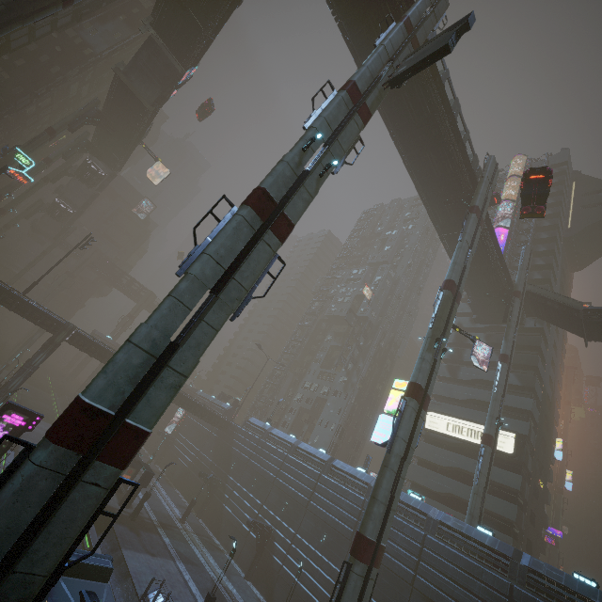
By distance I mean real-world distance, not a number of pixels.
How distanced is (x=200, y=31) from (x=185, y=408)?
150 feet

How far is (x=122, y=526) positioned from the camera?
88.3 ft

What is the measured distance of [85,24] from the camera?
4456 centimetres

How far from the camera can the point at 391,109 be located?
91.9ft

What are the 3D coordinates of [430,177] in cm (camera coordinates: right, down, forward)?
(1350, -1291, 3142)

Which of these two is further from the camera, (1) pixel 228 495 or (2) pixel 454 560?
(1) pixel 228 495

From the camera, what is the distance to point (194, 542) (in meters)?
32.0

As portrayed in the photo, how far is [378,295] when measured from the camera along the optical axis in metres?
65.1

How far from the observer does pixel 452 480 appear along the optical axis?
35719 mm

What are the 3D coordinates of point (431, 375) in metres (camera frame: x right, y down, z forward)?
(8.83, 5.07, 20.41)

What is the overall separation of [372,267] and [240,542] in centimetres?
6172

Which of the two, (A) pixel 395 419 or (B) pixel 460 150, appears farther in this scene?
(B) pixel 460 150

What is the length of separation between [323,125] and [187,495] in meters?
50.8

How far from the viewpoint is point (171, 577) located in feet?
78.1

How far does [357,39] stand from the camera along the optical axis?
25.0 metres

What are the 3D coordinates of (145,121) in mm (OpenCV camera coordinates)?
(-21512, -24761, 41594)

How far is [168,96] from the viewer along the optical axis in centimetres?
3784

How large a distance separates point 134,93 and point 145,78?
7.55 ft

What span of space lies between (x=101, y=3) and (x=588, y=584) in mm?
71321

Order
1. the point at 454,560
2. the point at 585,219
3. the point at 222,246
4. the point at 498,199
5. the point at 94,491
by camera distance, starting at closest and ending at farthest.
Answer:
the point at 94,491 → the point at 222,246 → the point at 454,560 → the point at 498,199 → the point at 585,219

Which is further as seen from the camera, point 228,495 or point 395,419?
point 228,495

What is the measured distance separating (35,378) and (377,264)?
282 feet

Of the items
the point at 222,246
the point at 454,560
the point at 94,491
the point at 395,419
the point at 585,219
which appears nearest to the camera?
the point at 94,491
